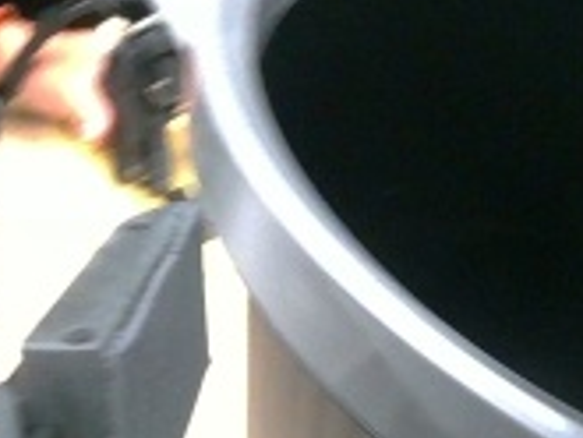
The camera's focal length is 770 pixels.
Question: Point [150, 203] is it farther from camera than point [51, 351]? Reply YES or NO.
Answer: YES.

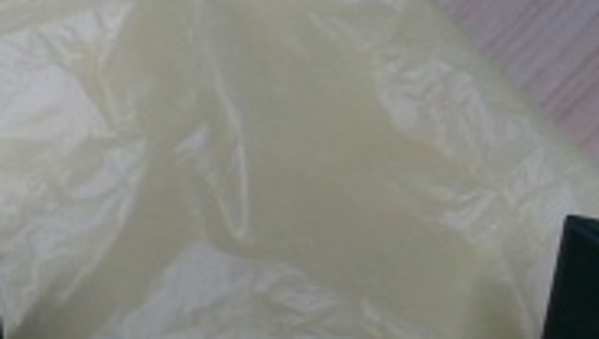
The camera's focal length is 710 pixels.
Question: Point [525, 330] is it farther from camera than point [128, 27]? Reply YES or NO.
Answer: NO.

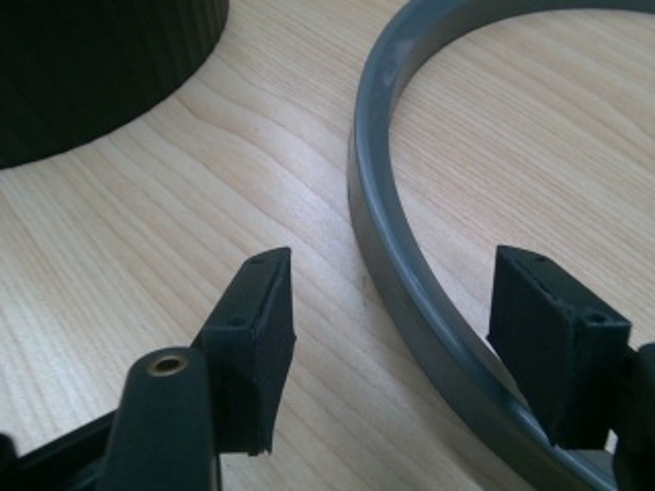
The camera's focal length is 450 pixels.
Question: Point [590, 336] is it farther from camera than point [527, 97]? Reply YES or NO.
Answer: NO.

